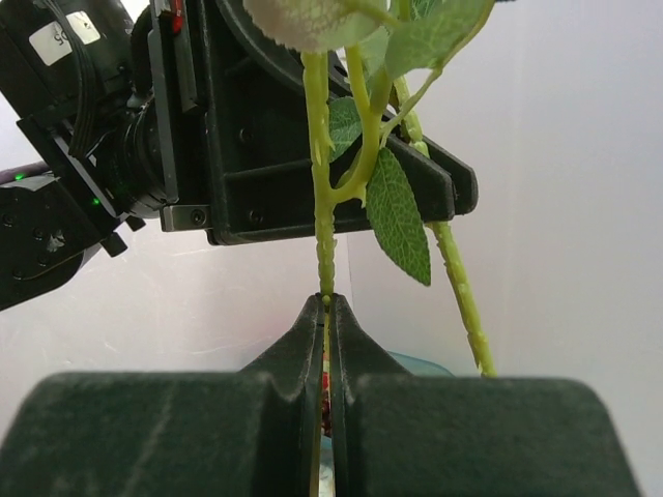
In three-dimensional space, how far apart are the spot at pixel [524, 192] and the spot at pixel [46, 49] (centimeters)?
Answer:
52.6cm
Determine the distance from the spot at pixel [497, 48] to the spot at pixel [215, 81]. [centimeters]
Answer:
50.1cm
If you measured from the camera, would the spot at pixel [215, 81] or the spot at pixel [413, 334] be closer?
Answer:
the spot at pixel [215, 81]
